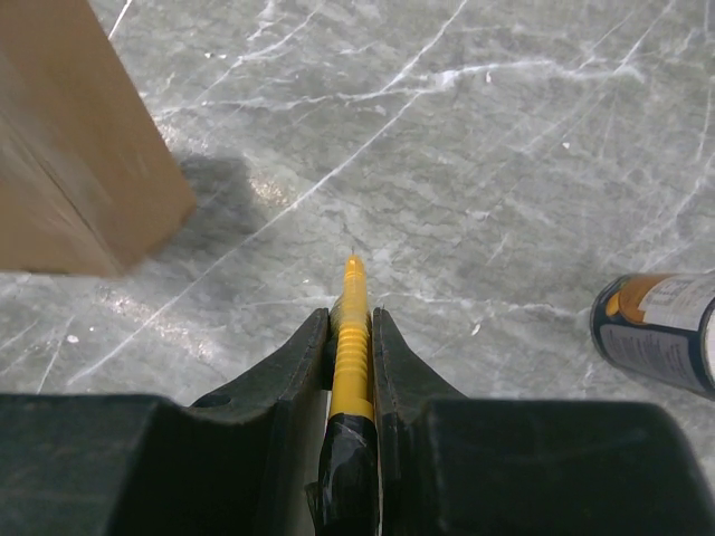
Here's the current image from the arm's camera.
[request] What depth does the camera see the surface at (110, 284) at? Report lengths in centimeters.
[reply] 31.4 cm
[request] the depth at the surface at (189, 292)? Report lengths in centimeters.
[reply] 31.5 cm
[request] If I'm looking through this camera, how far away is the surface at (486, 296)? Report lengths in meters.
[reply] 0.323 m
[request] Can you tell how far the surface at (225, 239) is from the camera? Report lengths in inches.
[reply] 12.5 in
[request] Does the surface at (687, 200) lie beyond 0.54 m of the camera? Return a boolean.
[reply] False
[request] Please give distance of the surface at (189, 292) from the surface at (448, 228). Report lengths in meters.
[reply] 0.194 m
